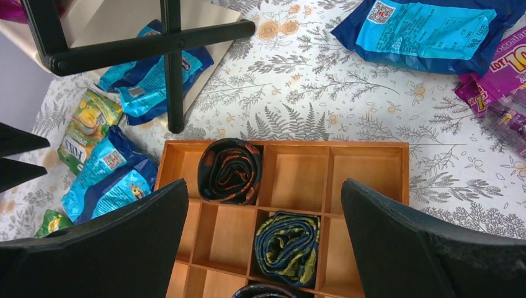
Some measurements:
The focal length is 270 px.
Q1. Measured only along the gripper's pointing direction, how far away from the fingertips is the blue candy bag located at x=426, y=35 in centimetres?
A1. 24.0

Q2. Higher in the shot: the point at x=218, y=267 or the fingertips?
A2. the fingertips

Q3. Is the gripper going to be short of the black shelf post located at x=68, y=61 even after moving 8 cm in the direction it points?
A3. yes

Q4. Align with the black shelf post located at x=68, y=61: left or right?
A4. left

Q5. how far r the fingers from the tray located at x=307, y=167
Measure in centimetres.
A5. 23.3

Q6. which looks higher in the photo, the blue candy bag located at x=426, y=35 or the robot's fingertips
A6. the blue candy bag located at x=426, y=35

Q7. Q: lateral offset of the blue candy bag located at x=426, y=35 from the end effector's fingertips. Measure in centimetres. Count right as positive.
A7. +20.0

